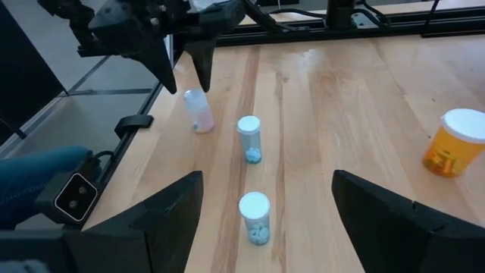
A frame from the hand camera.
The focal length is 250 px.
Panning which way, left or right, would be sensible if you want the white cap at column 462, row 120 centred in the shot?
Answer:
right
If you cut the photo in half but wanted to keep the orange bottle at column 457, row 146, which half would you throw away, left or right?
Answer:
left
